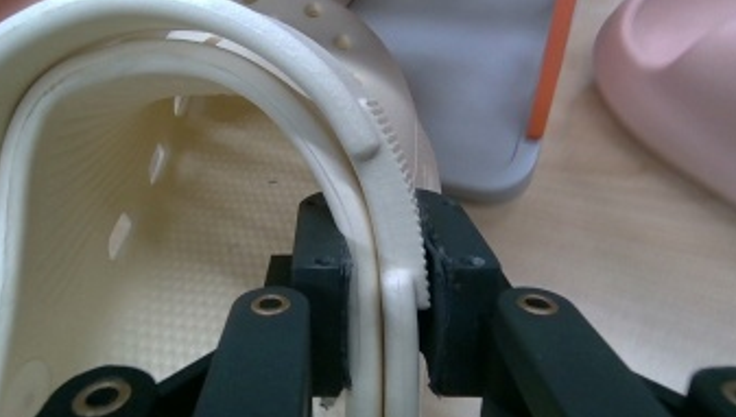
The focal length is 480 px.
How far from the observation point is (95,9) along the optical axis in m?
0.078

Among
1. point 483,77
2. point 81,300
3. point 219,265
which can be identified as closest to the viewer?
point 81,300

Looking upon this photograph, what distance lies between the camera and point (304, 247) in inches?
3.31

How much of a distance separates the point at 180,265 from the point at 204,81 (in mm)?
109

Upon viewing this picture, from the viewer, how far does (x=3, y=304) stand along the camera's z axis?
0.096 meters

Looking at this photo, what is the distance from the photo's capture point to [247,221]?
18.6 cm

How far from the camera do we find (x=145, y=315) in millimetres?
169

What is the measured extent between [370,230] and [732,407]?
2.17 inches

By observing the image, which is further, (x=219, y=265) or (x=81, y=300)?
(x=219, y=265)

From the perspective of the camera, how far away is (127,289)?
0.551ft

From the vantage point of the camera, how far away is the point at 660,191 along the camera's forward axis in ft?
0.689

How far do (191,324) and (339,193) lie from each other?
0.359ft

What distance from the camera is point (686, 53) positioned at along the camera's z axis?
185mm

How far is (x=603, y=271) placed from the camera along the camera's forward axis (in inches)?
7.76

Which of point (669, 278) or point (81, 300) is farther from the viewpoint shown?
point (669, 278)

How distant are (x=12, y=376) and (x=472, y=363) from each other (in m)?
0.099

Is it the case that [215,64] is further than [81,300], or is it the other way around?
[81,300]

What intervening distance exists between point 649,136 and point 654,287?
0.212 ft

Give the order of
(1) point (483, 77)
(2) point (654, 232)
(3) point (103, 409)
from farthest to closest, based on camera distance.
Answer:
(1) point (483, 77) > (2) point (654, 232) > (3) point (103, 409)

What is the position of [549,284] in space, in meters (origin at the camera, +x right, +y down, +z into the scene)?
(0.073, 0.031, 0.198)

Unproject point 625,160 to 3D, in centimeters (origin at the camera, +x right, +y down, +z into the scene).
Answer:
(11.5, -2.2, 22.0)

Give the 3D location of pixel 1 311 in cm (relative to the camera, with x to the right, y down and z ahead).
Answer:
(-7.8, 2.2, 9.5)

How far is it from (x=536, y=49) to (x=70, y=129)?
0.731 feet
